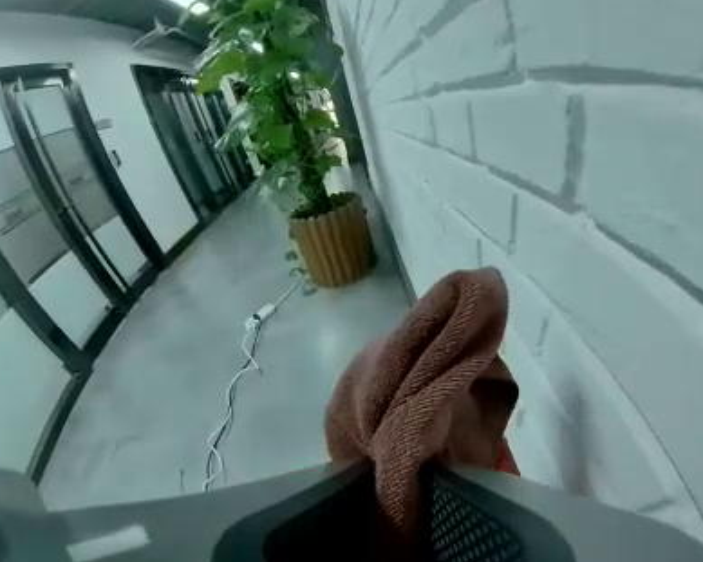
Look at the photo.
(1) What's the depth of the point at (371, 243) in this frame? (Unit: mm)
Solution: 1468 mm
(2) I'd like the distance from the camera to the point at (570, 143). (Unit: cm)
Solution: 9.9 cm
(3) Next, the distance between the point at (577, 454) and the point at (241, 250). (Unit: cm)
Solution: 263.5 cm
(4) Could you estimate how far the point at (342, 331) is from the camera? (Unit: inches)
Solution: 43.8 in
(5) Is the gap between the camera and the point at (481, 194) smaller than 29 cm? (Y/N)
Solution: Y
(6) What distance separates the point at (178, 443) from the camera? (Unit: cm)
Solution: 89.1 cm
